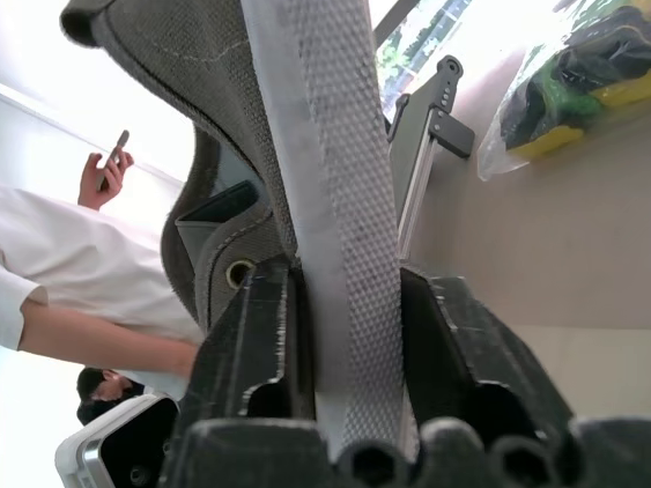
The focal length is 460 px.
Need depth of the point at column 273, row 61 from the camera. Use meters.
0.078 m.
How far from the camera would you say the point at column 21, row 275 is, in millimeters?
816 mm.
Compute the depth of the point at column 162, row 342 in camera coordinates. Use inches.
33.1 in.
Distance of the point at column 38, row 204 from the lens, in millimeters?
876 mm.
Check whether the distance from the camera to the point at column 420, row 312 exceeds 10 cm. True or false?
False.
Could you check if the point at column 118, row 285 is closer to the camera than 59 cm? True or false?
False.
